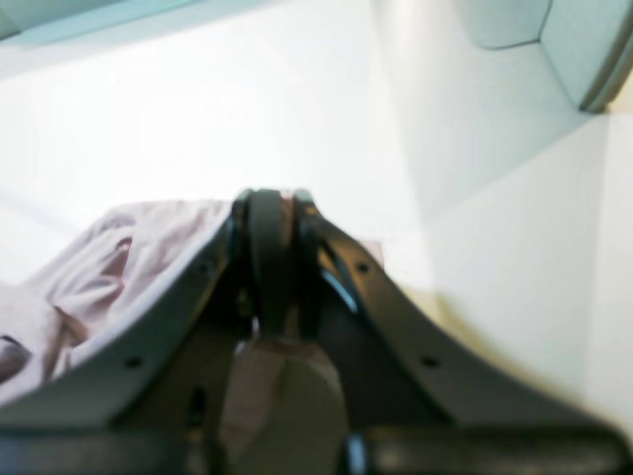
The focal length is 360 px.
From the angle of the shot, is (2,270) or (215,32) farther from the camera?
(215,32)

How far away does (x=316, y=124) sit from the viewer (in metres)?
0.384

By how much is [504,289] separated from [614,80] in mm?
195

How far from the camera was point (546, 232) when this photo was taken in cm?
29.5

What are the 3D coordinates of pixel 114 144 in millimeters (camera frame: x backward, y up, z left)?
(-414, 111, 243)

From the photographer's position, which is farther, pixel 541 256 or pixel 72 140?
pixel 72 140

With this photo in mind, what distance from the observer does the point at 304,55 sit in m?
0.441

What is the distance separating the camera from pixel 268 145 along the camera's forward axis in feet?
1.246

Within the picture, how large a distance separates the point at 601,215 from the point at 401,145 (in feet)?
0.542

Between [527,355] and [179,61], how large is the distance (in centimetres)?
50.6

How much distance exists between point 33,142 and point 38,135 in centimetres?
1.2

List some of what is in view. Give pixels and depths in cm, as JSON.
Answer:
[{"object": "pale grey-green panel", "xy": [587, 47], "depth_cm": 31.4}]

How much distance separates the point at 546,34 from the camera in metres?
0.369

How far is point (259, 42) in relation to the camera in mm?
468

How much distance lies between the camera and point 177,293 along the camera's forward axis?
73 mm

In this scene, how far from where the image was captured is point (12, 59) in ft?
1.816

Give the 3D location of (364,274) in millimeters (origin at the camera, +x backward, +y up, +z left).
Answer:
(-81, -8, -10)

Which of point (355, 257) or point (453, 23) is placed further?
point (453, 23)
